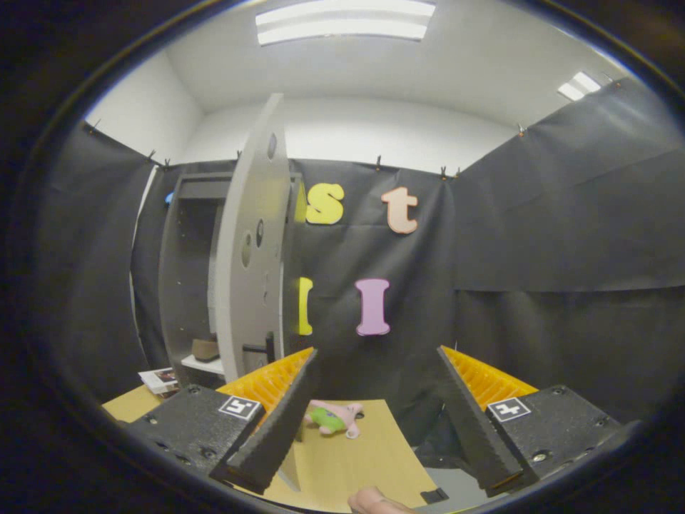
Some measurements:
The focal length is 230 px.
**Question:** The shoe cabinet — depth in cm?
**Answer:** Estimated at 69.6 cm.

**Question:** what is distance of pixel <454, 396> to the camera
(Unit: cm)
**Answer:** Estimated at 9.1 cm.

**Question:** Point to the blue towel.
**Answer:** I can't find the blue towel in this picture.

